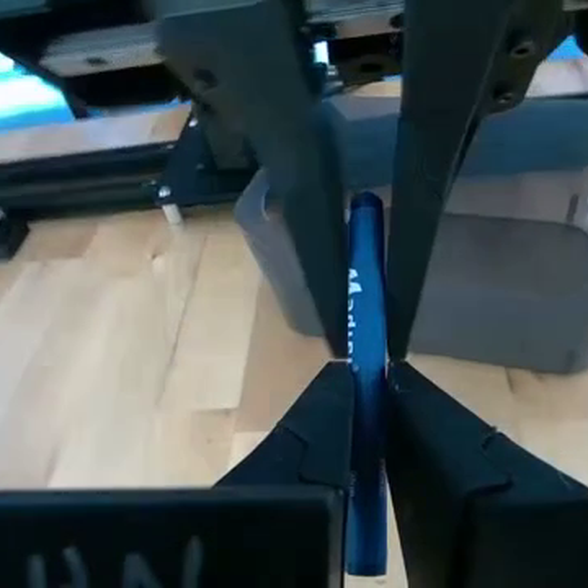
L/R offset to the pen at pixel (363, 366) = 0.3 cm to the left
the pen at pixel (363, 366) up/down offset (gripper frame) = 0.7 cm up
